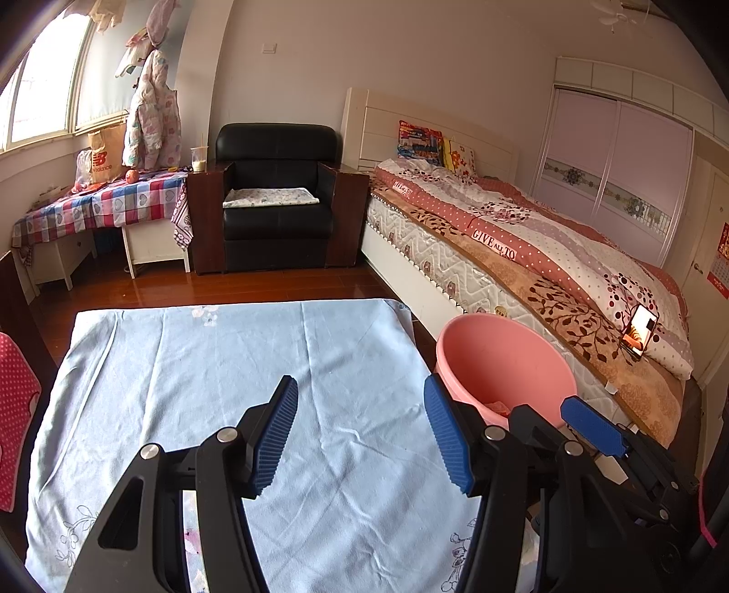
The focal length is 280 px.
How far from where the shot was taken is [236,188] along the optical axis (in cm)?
142.6

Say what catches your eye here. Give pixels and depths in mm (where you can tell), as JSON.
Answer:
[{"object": "black armchair", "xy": [278, 223], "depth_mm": 1273}, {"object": "wardrobe", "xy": [615, 169]}, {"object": "bed", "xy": [524, 237], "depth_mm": 721}, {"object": "floor", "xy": [182, 288], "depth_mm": 1212}]

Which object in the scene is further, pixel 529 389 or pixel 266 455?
pixel 529 389

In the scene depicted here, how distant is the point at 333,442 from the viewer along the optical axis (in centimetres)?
25.3

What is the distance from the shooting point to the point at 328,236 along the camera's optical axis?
1437 millimetres

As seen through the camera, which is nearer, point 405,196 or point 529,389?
point 529,389

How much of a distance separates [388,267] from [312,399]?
1089 mm

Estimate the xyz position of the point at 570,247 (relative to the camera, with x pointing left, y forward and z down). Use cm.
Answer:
(-61.4, 65.3, -18.4)

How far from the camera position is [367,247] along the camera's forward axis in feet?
5.00

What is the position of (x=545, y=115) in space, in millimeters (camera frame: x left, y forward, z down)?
(-2048, 2082, -2182)

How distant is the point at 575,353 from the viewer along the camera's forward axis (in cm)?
50.0

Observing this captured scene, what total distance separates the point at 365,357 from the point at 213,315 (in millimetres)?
221

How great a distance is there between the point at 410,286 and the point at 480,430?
43.83 inches

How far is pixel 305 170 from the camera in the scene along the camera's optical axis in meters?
1.61

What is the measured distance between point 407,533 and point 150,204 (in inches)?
59.91

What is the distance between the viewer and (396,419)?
28.3cm

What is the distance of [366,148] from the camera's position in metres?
1.75

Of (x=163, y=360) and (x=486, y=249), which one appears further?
(x=486, y=249)
